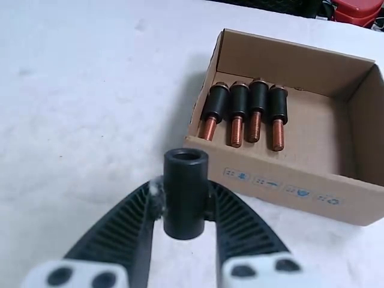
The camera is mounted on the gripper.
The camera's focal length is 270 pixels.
Okay, and how long is the black sleeve @ x=185, y=171? [millimeters]
Answer:
42 mm
Before I do anything, I need to know how wide the black sleeve @ x=185, y=171 is. [millimeters]
Answer:
20 mm
Seen from the camera, which is farther off, the black sleeve @ x=185, y=171 or the cardboard box @ x=282, y=186?
Answer:
the cardboard box
Determine the distance from the black sleeve @ x=185, y=171 to the cardboard box @ x=282, y=186. [millimeters]
Answer:
96 mm
